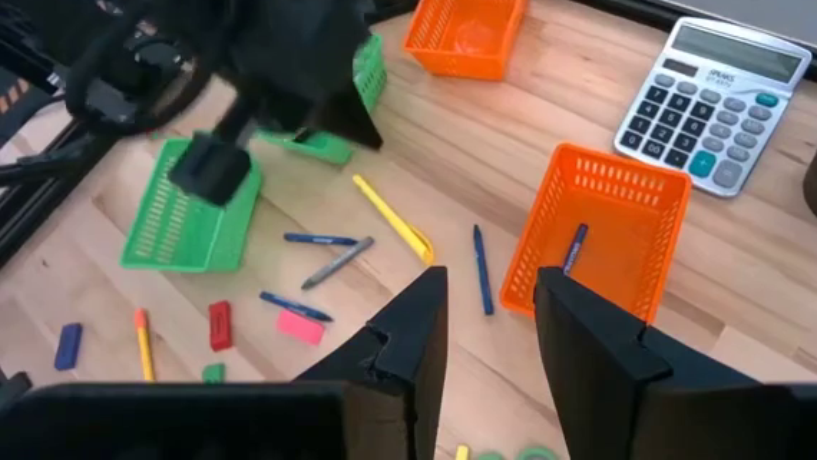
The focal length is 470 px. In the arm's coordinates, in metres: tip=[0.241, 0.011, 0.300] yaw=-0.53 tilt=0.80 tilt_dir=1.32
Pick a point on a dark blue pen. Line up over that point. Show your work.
Dark blue pen: at (304, 238)
Where the gripper would land: (569, 369)
Offset right in the picture: about -0.263 m
Offset up in the picture: about 0.137 m
Picture right, in the arm's axes = (cos(yaw), sin(yaw)) = (cos(-0.53), sin(-0.53)) = (0.863, -0.506)
Picture up, in the arm's axes = (-sin(yaw), cos(yaw)) = (0.506, 0.863)
Move = offset right * picture right + offset up * picture up = -0.263 * (0.863, -0.506) + 0.137 * (0.506, 0.863) = (-0.158, 0.251) m
Target = tip + move = (0.241, 0.011) + (-0.158, 0.251) = (0.083, 0.262) m
Length of the move = sqrt((-0.158)^2 + 0.251^2) = 0.297 m
Lined up to begin with (within 0.02 m)? 0.297 >= 0.02, so no
